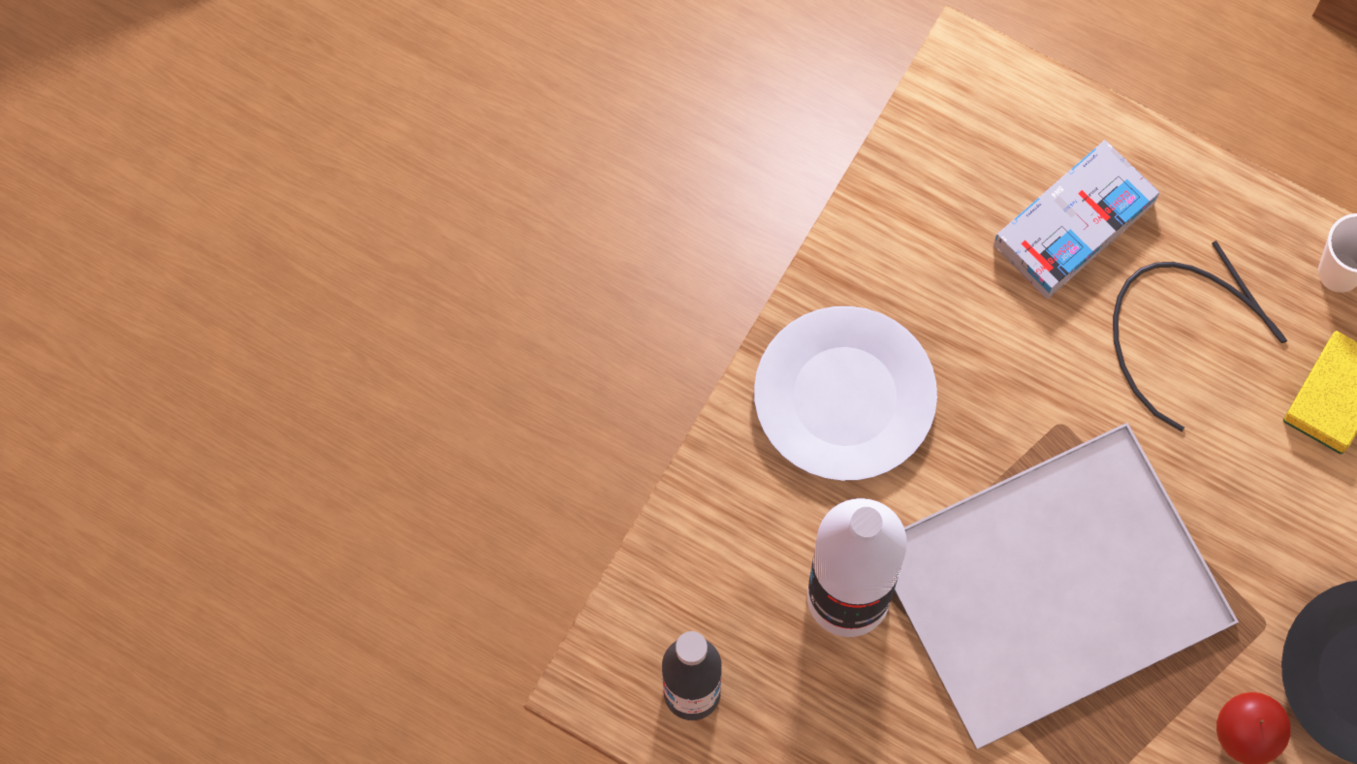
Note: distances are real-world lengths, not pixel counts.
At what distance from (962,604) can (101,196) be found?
174.3cm

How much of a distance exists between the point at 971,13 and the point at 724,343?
66.4cm

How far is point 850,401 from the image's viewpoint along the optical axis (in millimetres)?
2773

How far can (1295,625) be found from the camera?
2.674 m

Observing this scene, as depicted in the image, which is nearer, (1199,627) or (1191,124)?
(1199,627)

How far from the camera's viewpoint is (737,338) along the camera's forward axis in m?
3.804

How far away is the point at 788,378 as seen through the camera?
2.779 meters

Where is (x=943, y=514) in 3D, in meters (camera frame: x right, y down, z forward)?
(0.284, 0.142, 2.735)

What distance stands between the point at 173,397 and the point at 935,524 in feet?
4.833

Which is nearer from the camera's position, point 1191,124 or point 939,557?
point 939,557

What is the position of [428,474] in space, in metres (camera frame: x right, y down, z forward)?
(-0.366, 0.136, 3.743)

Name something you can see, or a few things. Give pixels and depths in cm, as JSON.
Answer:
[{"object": "sponge", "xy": [1329, 397], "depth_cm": 274.5}]

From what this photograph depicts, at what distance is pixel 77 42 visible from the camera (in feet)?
12.996

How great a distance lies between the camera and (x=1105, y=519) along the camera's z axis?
2.732 meters

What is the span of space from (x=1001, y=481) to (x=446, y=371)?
125.8 cm

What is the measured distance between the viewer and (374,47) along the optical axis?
395.4 centimetres

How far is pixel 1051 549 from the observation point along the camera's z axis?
2.722 metres
